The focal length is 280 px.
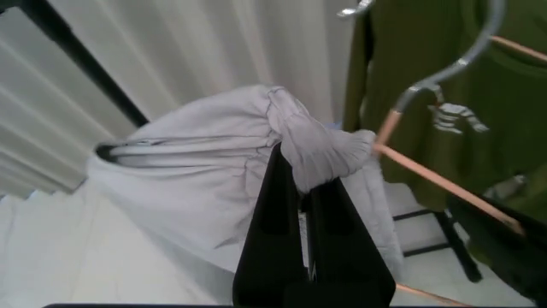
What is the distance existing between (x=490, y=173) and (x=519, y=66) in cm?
22.6

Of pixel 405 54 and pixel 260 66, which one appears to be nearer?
pixel 405 54

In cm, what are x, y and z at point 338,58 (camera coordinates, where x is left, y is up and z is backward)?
(-26.0, 38.7, -112.2)

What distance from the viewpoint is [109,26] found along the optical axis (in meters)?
0.915

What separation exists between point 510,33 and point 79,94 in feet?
4.374

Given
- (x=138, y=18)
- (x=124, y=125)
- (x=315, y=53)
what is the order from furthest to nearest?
(x=124, y=125) > (x=315, y=53) > (x=138, y=18)

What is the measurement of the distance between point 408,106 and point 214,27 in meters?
0.750

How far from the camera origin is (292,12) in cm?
95.1

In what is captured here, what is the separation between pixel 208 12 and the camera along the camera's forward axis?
94.1 cm

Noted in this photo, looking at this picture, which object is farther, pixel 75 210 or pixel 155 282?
pixel 75 210

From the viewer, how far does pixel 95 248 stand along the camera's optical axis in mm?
1377

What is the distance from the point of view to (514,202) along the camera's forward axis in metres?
0.491

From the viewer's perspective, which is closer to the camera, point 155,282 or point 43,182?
point 155,282

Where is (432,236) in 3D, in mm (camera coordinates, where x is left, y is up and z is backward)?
(-621, -323, -1085)

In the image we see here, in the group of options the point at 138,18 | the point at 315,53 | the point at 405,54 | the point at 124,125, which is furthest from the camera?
the point at 124,125

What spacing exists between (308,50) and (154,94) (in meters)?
0.674

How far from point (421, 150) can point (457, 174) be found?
0.280ft

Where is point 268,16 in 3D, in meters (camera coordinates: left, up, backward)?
(0.017, 0.473, -0.950)

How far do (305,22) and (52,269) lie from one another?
1.644 meters

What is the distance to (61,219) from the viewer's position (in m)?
1.517

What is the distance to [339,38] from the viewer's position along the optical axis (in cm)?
104.8

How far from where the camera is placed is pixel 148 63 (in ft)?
3.366

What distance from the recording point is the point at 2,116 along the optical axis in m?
1.134
